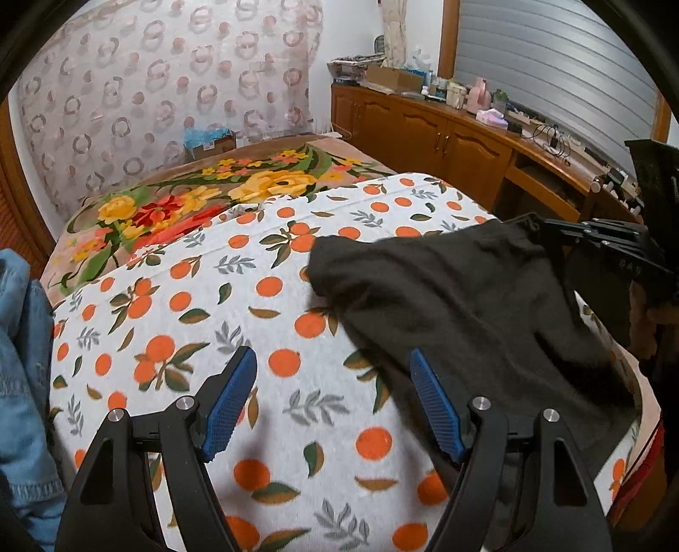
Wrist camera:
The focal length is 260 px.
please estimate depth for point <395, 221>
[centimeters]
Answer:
26.3 cm.
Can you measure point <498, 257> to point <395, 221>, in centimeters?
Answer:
11.2 cm.
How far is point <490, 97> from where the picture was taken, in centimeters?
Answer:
93.6 cm.
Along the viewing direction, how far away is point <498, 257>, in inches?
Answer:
8.0 in.
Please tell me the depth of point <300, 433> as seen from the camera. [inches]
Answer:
5.2 in.
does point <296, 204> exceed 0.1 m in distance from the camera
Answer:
Yes.
